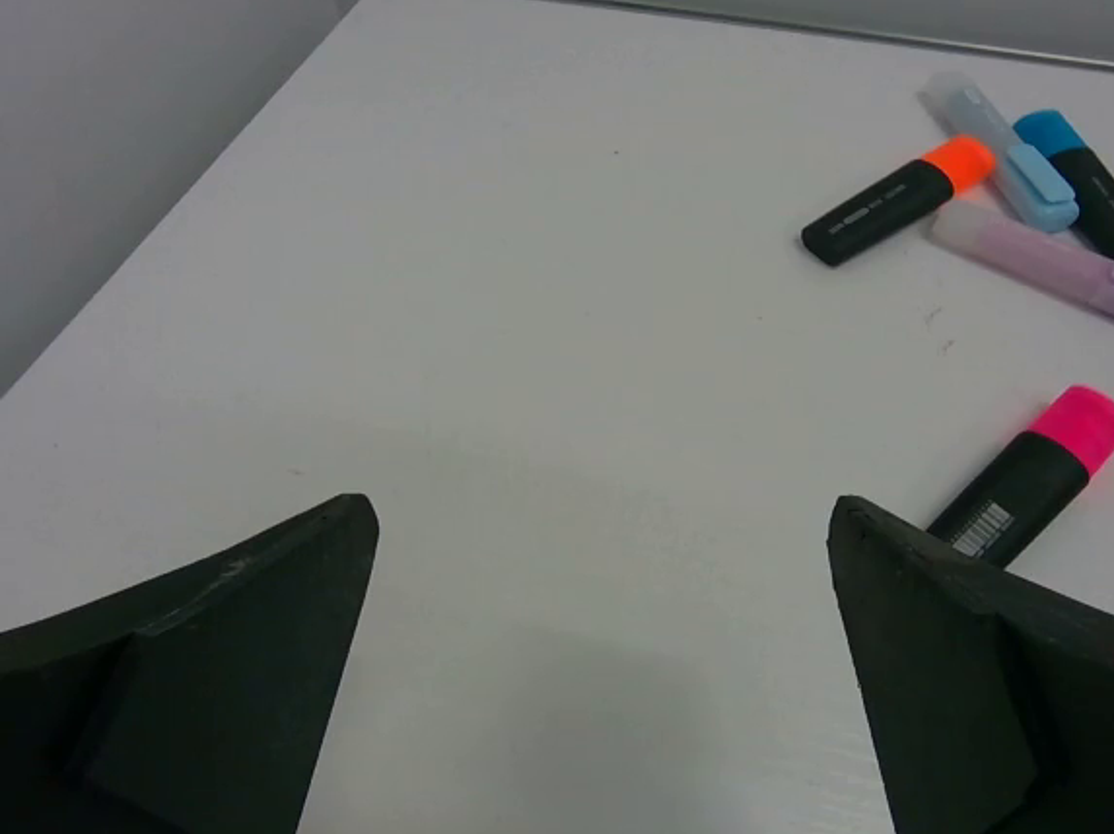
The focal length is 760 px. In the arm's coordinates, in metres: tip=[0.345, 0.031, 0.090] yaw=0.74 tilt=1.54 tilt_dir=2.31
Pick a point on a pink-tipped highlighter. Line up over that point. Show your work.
Pink-tipped highlighter: at (1052, 457)
Going straight down, the gripper lands at: (607, 680)
Error right in the image ~ 0.149 m
Error up in the image ~ 0.068 m
Image right, in the arm's axes = (cos(yaw), sin(yaw)) = (cos(0.74), sin(0.74)) = (0.738, 0.674)
Image up, in the arm's axes = (-sin(yaw), cos(yaw)) = (-0.674, 0.738)
Move = error right * image right + error up * image up = 0.149 * (0.738, 0.674) + 0.068 * (-0.674, 0.738) = (0.064, 0.151) m
Goal = tip + move = (0.345, 0.031) + (0.064, 0.151) = (0.409, 0.182) m
Distance to move = sqrt(0.064**2 + 0.151**2) = 0.164 m
Lined up to begin with (within 0.02 m)? 0.164 >= 0.02, so no
